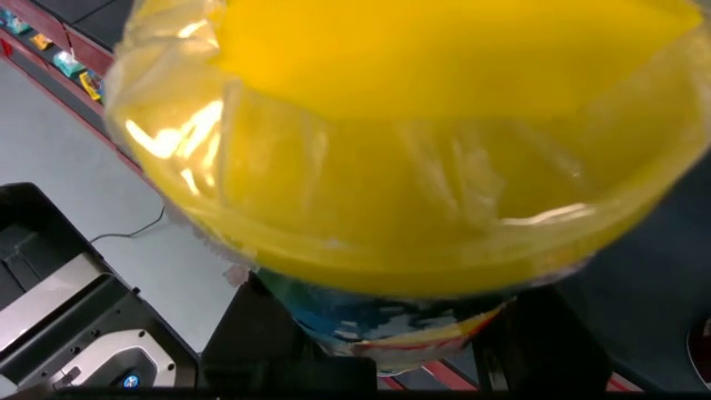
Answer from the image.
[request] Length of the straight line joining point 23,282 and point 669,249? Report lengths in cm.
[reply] About 66.9 centimetres, straight-line.
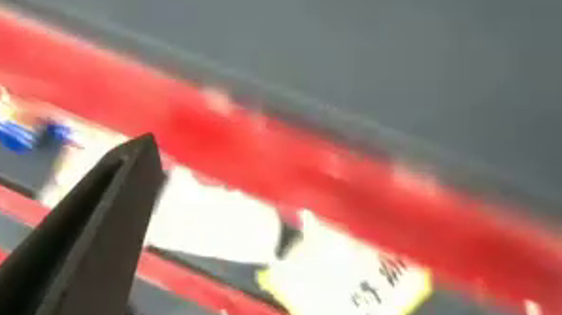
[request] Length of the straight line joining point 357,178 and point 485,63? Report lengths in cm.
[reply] About 6.5 centimetres, straight-line.
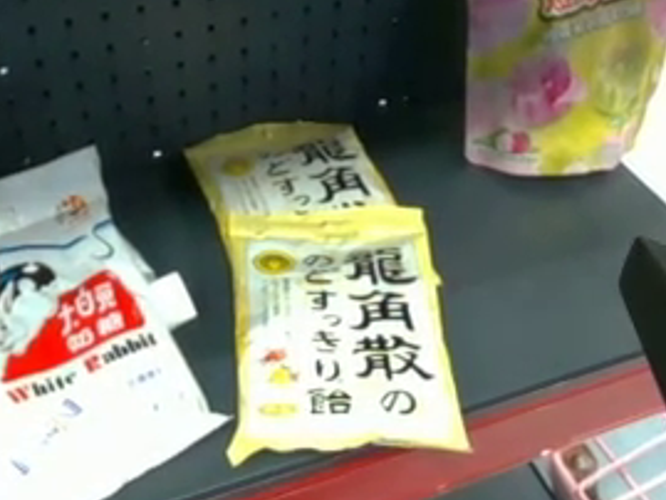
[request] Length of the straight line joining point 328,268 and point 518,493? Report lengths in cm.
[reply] About 46.9 centimetres, straight-line.
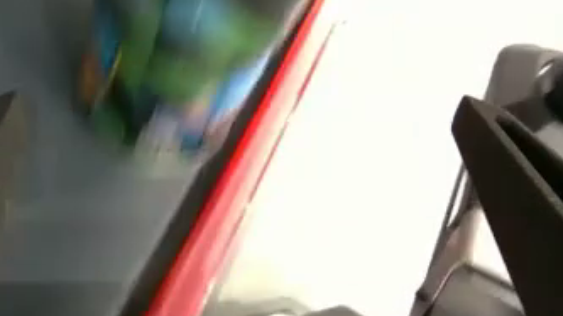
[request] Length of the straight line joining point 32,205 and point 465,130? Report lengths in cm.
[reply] About 14.8 centimetres, straight-line.
